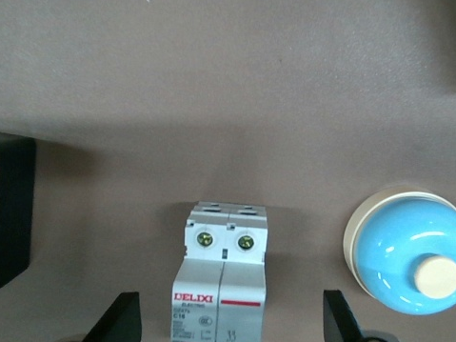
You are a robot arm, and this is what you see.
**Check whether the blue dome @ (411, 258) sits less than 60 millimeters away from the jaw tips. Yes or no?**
No

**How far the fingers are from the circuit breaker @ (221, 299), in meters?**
0.029

